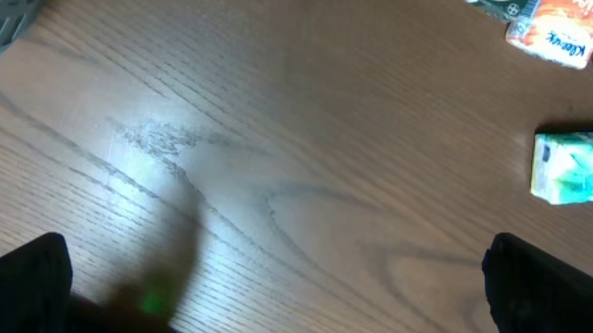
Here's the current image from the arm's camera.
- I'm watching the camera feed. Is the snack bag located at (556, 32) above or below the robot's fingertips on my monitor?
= above
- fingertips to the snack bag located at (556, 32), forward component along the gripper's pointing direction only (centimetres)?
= 21.7
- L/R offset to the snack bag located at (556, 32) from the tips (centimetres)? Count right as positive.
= 19.6
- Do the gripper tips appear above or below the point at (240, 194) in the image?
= below
